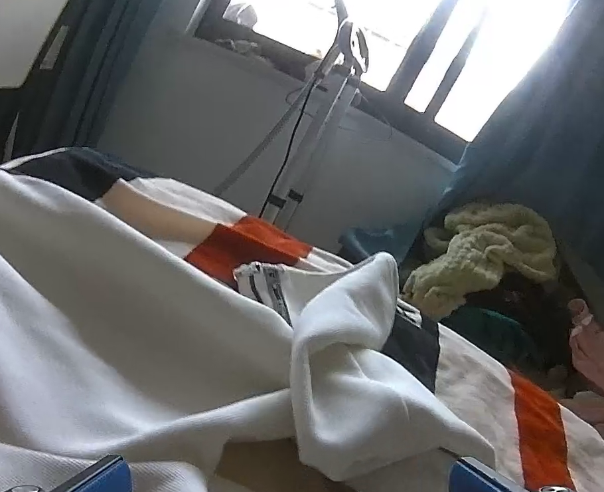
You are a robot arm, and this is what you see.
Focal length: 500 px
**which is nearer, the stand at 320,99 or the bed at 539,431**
the bed

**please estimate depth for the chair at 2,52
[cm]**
approx. 98.8 centimeters

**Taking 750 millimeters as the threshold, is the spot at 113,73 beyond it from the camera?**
yes

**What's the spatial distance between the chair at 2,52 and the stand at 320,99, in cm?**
approx. 92.6 centimeters

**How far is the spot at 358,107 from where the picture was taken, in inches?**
approx. 64.9 inches

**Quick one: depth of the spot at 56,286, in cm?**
approx. 28.8 centimeters

